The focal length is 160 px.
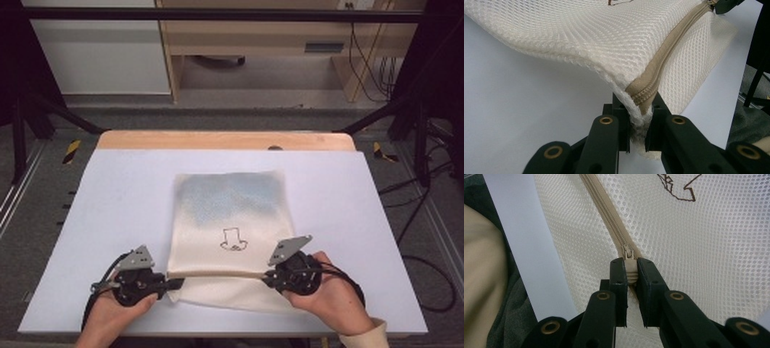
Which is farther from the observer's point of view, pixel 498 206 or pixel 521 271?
pixel 498 206

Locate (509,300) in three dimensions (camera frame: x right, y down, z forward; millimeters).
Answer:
(-136, 50, 198)

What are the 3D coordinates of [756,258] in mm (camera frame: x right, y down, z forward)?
(115, -2, 128)

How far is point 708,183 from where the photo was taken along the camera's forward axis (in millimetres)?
159

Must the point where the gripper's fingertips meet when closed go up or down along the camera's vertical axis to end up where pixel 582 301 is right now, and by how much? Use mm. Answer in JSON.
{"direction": "down", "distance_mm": 24}

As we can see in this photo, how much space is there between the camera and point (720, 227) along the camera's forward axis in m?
0.147

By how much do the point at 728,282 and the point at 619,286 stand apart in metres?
0.108

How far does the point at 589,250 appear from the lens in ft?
0.375

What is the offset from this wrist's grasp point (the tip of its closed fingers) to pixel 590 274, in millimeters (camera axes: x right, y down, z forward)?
(-28, 3, 1)

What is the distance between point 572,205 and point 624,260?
6.5cm

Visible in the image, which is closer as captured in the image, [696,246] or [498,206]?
[696,246]

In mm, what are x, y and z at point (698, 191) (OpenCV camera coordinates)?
(83, -70, 158)

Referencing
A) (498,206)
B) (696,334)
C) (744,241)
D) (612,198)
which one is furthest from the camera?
(498,206)

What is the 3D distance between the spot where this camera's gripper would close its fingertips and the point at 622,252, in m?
0.017

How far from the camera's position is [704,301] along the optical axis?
0.394 feet

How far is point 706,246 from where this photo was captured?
0.140 m

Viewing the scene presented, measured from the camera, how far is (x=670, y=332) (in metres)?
0.064

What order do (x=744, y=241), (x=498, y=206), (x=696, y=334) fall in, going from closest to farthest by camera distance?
(x=696, y=334) < (x=744, y=241) < (x=498, y=206)

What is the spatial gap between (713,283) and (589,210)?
11.5cm

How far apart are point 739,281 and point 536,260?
184 millimetres

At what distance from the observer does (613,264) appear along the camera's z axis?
0.293 ft

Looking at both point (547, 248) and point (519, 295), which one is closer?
point (547, 248)

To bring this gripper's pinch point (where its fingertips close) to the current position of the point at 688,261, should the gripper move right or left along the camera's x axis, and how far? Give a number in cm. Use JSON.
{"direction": "right", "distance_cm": 4.8}

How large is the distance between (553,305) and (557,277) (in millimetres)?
27

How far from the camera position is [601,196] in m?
0.109

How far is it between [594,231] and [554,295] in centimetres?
7.6

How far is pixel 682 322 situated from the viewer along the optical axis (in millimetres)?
54
